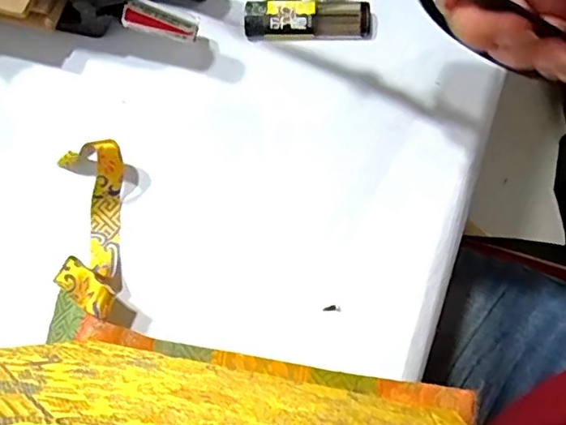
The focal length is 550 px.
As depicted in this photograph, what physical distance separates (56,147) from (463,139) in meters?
0.253

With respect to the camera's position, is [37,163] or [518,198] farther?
[518,198]

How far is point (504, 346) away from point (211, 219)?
0.836 feet

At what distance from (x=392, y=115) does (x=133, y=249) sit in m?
0.177

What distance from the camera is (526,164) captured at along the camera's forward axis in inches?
42.28

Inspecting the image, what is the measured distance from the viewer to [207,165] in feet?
1.101

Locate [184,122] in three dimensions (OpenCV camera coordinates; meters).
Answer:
(-0.062, -0.056, 0.343)

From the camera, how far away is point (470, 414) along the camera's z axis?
9.69 inches

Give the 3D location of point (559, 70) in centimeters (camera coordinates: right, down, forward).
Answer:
(12.3, -6.3, 24.4)

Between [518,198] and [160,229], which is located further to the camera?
[518,198]

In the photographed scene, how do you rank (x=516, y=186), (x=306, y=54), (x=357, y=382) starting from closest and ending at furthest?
(x=357, y=382) < (x=306, y=54) < (x=516, y=186)

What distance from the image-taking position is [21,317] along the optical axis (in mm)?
302

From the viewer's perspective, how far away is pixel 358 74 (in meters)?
0.355

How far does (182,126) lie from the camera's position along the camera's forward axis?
0.343 metres

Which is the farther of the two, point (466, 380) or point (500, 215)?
point (500, 215)

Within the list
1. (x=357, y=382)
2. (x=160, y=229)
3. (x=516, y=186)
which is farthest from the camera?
(x=516, y=186)

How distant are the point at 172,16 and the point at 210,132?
7.5 centimetres

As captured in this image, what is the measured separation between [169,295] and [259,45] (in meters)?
0.170

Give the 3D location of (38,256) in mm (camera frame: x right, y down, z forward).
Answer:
(-142, 26, 318)

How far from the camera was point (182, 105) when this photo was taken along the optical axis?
0.348m

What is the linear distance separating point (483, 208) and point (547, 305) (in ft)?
2.388

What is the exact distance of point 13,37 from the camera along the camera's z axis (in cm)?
36.5

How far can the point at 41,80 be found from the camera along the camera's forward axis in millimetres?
356
